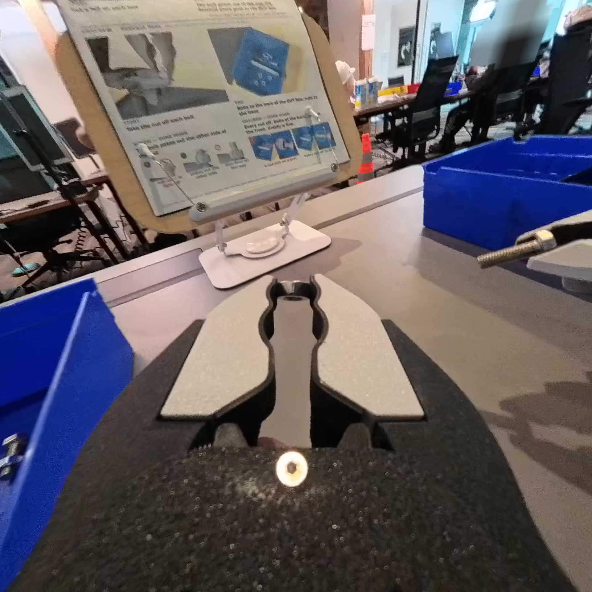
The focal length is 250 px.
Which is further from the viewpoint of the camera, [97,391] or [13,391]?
[13,391]

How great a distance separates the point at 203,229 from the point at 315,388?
2988 millimetres

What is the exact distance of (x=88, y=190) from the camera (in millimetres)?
1823

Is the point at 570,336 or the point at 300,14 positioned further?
the point at 300,14

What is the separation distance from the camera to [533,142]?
16.34 inches

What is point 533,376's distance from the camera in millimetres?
208

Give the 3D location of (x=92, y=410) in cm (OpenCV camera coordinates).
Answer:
(-14.4, 8.1, 17.6)

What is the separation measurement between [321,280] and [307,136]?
0.319 metres

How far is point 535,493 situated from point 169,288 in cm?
47.6

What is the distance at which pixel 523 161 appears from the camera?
1.417ft

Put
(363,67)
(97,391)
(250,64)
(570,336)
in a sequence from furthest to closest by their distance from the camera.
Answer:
(363,67) > (250,64) > (570,336) > (97,391)

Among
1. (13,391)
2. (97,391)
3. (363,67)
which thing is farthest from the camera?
(363,67)

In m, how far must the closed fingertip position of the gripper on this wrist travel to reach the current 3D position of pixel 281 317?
0.181

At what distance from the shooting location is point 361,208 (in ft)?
1.861

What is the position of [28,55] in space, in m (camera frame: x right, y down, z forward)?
(-3.955, -3.555, 3.669)

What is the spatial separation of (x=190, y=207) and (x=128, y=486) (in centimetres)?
30.9

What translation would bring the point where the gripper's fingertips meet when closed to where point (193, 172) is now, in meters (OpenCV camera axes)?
(-0.124, -0.141, 0.160)

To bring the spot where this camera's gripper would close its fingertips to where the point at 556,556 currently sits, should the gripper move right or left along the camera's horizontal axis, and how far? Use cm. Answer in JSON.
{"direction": "right", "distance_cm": 14.0}

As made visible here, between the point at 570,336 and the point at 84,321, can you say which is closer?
the point at 84,321

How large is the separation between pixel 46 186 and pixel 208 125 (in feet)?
9.400

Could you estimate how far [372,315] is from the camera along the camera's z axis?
0.096 metres

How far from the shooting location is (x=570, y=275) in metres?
0.135

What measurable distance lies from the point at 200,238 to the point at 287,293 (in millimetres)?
530

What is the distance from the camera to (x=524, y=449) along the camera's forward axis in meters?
0.171

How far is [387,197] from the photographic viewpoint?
1.961ft

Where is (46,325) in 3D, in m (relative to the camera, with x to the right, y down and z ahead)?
(-0.262, 0.031, 0.261)

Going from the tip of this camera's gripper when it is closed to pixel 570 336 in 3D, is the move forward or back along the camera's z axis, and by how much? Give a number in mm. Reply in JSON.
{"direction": "forward", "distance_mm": 88}
